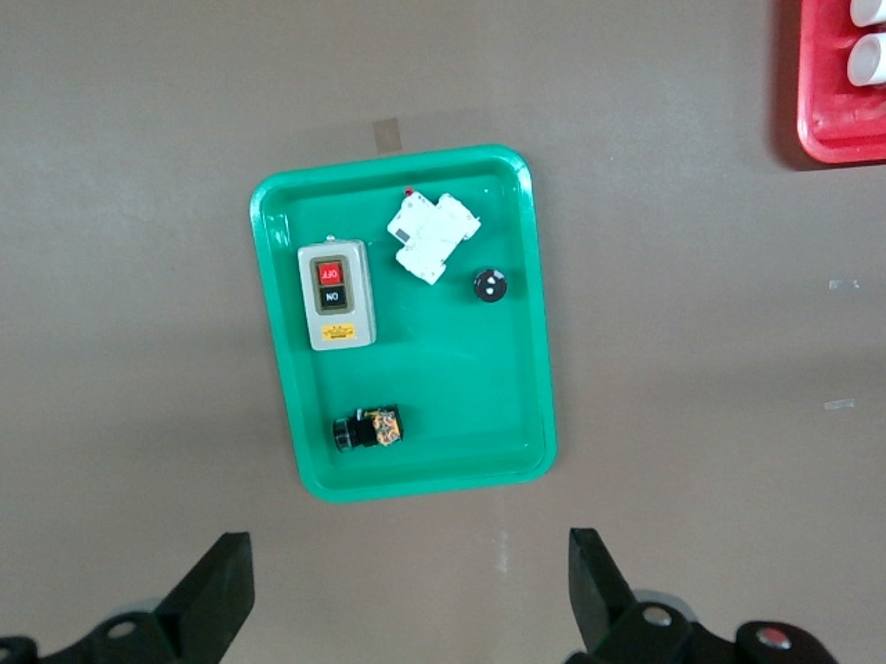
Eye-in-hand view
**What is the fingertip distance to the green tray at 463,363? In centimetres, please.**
roughly 39.2 cm

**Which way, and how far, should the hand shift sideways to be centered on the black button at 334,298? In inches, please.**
left: 3.7 in

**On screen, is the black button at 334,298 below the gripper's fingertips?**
no

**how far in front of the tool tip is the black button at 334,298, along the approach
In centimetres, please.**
roughly 33.2 cm

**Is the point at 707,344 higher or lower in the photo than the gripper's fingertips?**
higher

